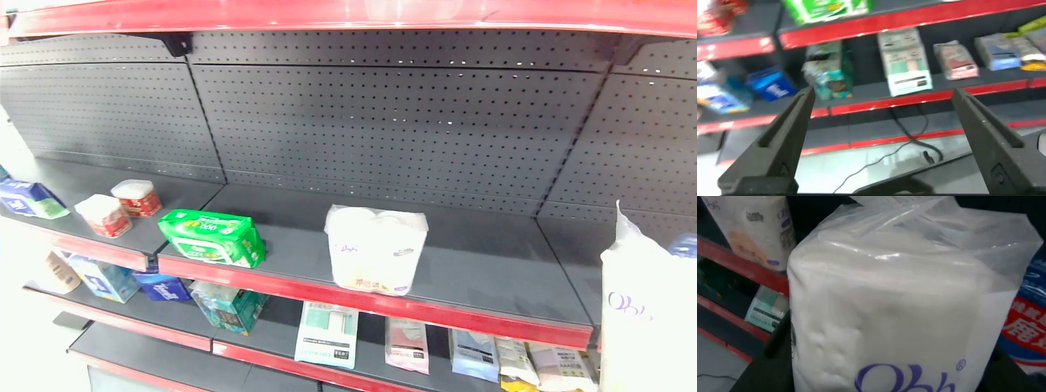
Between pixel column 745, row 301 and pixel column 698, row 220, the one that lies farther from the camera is pixel column 745, row 301.
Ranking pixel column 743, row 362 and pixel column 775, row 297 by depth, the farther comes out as pixel column 743, row 362.
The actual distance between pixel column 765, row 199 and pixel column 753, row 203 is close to 2 centimeters.
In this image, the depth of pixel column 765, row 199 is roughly 33 centimeters.
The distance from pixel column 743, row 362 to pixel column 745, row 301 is 56 centimeters.
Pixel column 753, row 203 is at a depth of 33 centimeters.
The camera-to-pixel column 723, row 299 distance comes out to 87 centimeters.
